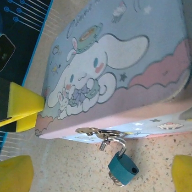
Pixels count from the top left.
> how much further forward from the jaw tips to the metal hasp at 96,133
Close to 0.046 m.
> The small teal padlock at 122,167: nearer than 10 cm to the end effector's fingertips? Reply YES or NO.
YES.
